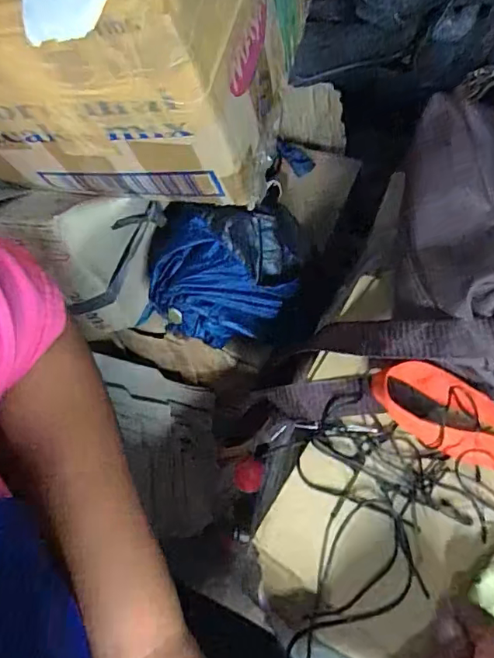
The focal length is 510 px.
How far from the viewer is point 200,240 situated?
0.475 meters

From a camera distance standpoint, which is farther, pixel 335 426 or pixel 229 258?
pixel 229 258

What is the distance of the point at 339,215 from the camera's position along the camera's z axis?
610 mm

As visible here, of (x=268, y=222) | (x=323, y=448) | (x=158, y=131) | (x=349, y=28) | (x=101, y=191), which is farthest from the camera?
(x=349, y=28)

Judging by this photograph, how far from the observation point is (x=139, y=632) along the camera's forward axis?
0.275 meters

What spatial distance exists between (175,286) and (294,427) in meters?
0.174

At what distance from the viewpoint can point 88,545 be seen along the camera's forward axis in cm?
27.9

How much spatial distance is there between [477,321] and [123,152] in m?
0.276

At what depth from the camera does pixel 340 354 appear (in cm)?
41.1

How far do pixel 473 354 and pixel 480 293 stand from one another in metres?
0.042

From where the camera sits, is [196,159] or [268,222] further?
[268,222]

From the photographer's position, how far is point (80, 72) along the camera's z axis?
0.915 feet

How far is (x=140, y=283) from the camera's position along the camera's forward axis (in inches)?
21.85

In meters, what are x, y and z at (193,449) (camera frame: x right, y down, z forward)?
(-0.066, 0.147, 0.640)

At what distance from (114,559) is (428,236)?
12.11 inches

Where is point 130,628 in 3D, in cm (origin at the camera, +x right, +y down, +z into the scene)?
(-6.0, 15.3, 27.4)

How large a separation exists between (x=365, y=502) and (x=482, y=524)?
0.080m

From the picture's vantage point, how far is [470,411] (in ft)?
1.281

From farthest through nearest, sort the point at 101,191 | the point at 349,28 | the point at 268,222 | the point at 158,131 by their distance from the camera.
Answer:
1. the point at 349,28
2. the point at 268,222
3. the point at 101,191
4. the point at 158,131

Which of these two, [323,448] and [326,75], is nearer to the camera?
[323,448]

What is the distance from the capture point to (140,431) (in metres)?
0.633

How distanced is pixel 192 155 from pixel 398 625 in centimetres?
33.0

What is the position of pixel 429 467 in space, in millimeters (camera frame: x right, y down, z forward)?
(128, 97, 381)
